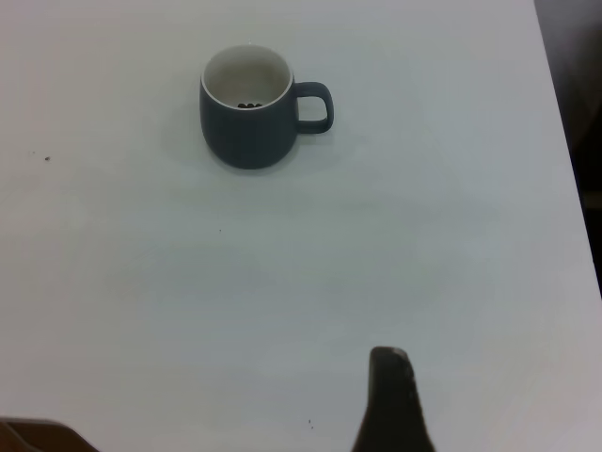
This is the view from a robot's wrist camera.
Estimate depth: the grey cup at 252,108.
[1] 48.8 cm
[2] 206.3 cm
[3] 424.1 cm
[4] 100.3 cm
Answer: [1] 48.8 cm
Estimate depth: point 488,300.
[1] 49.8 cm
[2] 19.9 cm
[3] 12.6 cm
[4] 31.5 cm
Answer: [1] 49.8 cm
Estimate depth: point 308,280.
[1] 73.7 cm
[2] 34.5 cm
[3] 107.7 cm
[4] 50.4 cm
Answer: [4] 50.4 cm
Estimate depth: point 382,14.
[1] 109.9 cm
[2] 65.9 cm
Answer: [2] 65.9 cm
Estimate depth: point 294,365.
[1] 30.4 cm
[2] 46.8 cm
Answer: [2] 46.8 cm
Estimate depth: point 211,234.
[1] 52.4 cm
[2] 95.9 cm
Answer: [1] 52.4 cm
